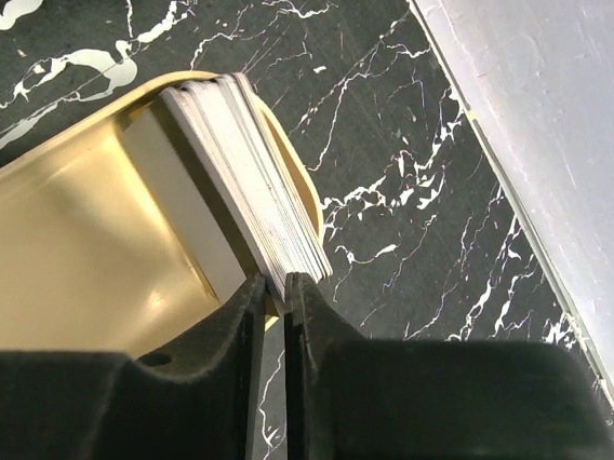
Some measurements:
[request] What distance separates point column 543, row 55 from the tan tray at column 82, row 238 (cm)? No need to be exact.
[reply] I'd say 29 cm.
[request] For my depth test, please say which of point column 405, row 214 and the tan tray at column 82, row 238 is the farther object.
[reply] Point column 405, row 214 is more distant.
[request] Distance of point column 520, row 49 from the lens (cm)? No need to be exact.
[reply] 28 cm from the camera.
